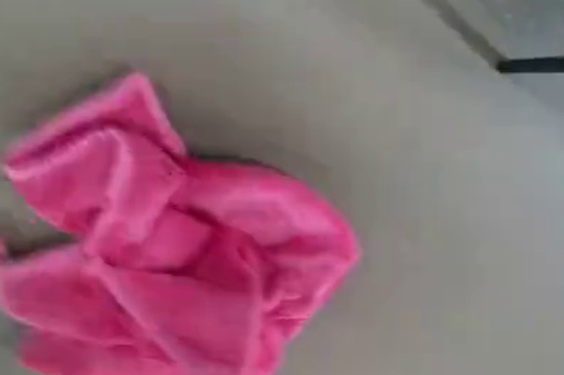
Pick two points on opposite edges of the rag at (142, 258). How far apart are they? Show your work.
True size ≈ 15.8 cm
Edge pixels: (6, 157), (279, 359)
Apparent size = √((279 - 6)² + (359 - 157)²) = 340 px
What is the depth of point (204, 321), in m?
0.220
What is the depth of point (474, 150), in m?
0.245
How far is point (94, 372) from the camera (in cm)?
26.2
